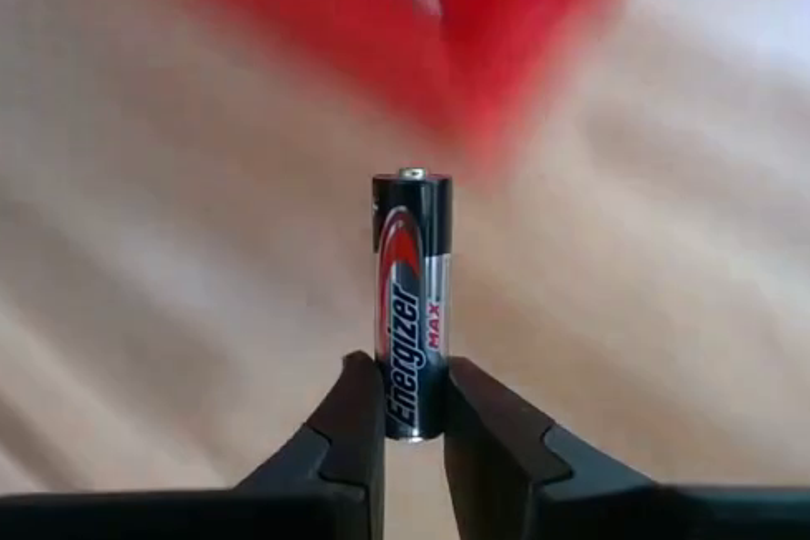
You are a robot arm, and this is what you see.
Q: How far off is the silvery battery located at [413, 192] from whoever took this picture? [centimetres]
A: Somewhere near 9.1 centimetres.
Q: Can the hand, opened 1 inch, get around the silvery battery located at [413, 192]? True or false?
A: True
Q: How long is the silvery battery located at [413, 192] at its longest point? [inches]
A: Around 1.9 inches long.
